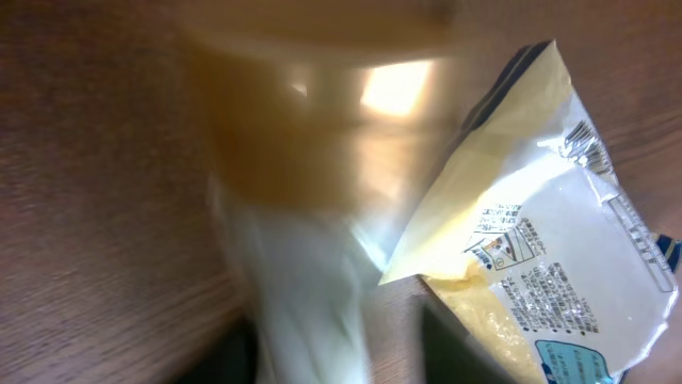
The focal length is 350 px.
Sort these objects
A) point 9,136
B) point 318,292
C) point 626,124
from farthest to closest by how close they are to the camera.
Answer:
point 626,124 → point 318,292 → point 9,136

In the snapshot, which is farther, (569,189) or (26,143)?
(569,189)

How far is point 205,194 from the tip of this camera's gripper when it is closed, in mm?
93

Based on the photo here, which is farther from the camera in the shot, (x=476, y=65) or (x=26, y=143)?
(x=476, y=65)

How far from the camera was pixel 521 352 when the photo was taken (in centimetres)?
18.3

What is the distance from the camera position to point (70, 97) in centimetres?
13.1

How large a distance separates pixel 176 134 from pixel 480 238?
146 millimetres

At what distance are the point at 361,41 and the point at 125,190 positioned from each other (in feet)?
0.411

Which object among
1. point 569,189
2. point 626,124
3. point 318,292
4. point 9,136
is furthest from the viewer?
point 626,124

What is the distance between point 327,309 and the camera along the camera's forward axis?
0.193 metres

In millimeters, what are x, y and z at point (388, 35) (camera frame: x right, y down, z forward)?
(22, -77, 168)

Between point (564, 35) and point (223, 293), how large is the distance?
9.52 inches

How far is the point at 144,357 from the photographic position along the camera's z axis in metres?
0.166

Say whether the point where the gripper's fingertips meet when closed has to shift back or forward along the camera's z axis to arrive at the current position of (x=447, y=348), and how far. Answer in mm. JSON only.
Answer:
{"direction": "back", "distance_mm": 30}

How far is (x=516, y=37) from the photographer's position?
0.193 metres

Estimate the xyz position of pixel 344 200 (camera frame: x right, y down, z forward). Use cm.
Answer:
(0.1, 0.4, 18.1)

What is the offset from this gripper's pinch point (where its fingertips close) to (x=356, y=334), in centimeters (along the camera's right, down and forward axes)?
(0.9, 5.0, 10.9)

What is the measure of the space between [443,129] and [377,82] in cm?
4.8

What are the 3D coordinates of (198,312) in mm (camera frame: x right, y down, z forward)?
(-71, 59, 169)

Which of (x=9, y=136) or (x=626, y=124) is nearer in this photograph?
(x=9, y=136)

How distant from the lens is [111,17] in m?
0.130

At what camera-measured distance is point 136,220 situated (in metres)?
0.150

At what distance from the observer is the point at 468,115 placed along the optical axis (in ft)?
0.638

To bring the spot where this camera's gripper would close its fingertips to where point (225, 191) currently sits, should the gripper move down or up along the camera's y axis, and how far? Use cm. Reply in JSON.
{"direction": "up", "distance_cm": 3.4}

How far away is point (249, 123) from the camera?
15.6cm

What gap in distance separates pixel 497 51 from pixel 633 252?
0.401ft

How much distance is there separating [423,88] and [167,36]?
0.397ft
